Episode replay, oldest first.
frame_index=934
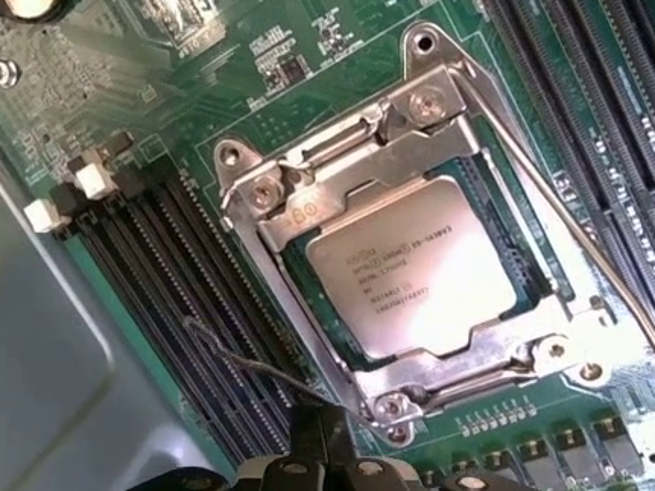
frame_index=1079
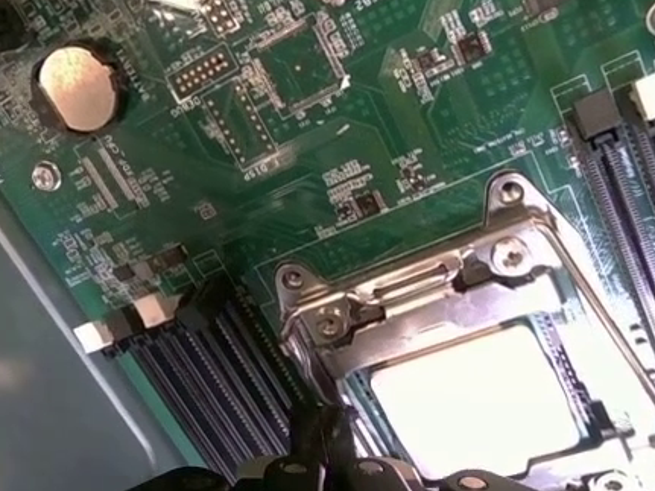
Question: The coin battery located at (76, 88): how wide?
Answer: Around 0.8 in

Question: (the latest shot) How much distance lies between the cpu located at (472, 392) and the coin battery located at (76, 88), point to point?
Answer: Around 4.8 in

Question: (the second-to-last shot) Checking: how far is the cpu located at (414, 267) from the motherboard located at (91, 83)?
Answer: Around 3.9 in

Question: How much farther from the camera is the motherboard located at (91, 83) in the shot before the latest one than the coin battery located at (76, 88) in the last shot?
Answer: 0.9 in

